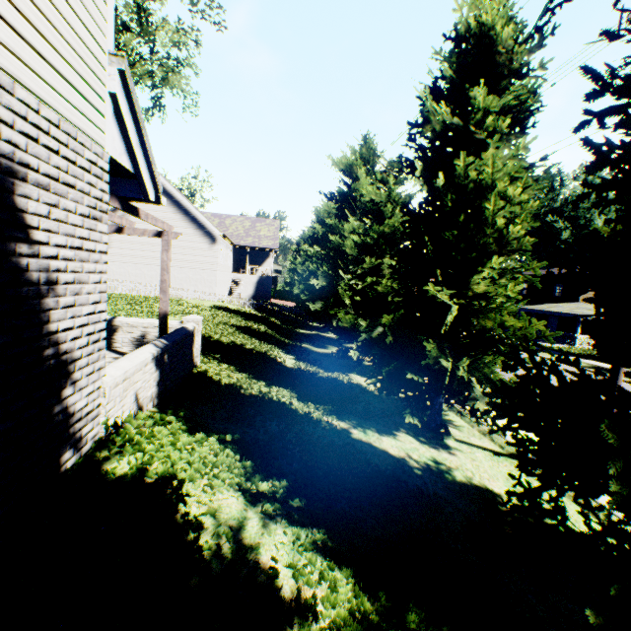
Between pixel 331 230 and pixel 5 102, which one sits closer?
pixel 5 102

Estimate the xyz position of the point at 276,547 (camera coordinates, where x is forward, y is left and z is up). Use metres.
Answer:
(3.13, 0.39, -2.30)

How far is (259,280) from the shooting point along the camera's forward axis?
39188 millimetres

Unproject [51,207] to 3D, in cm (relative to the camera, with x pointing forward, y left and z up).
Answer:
(283, 236, 97)

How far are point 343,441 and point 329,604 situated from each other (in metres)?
3.89

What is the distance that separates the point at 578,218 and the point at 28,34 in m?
68.2

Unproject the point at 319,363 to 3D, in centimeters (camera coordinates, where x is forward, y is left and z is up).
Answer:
(1451, -20, -220)

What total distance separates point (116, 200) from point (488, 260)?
7434 mm

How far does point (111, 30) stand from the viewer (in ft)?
11.7

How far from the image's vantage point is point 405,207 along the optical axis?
7793 mm

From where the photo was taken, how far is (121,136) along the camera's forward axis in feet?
13.0

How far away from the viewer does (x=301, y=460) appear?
17.2ft

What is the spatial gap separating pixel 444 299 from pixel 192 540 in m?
6.22

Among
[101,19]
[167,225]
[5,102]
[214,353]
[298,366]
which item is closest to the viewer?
[5,102]

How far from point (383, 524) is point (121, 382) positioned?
13.0 ft

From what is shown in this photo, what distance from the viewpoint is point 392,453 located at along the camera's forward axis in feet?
21.5

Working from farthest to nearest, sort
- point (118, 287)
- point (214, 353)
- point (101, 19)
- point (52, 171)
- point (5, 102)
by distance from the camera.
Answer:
point (118, 287) > point (214, 353) > point (101, 19) > point (52, 171) > point (5, 102)

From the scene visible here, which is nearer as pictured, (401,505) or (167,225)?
(401,505)

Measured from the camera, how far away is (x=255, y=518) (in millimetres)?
3404

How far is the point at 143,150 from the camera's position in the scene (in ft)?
14.2

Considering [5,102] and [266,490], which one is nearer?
[5,102]

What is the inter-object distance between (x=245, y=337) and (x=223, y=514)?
41.3 ft

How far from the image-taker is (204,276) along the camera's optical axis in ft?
94.1
